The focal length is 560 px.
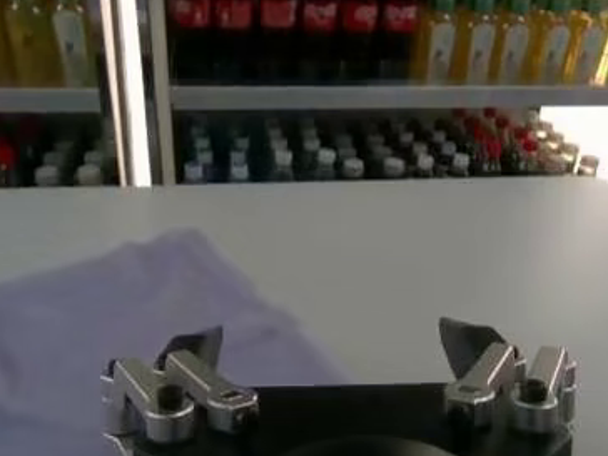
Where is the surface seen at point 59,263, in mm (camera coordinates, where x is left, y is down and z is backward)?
(154, 22, -353)

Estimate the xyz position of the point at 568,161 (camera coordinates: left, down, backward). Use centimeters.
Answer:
(-55.7, -14.1, -114.1)

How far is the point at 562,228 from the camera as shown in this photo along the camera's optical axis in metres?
0.42

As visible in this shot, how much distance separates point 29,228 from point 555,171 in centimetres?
102.1

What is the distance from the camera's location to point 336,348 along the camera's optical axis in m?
0.30

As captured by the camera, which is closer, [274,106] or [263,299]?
[263,299]

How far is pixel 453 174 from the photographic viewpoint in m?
1.08

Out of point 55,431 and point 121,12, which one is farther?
point 121,12

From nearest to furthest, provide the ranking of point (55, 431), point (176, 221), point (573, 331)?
point (55, 431) < point (573, 331) < point (176, 221)

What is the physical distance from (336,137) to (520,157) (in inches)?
14.59

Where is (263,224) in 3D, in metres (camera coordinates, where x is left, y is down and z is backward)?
(0.029, -0.003, -0.406)

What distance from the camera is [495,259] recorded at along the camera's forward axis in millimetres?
380

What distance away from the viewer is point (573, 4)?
98.3 cm

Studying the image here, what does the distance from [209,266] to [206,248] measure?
0.076ft

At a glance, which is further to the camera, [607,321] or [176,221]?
[176,221]

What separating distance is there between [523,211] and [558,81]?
2.383 ft

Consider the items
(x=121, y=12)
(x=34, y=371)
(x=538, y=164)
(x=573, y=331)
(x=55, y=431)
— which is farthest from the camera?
(x=538, y=164)

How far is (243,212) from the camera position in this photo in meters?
0.42

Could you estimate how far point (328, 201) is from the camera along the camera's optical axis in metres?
0.44

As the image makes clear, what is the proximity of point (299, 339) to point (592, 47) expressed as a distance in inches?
38.54

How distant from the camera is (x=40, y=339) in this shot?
29.2 centimetres

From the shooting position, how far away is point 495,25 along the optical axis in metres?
0.97

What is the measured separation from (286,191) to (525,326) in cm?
21.5
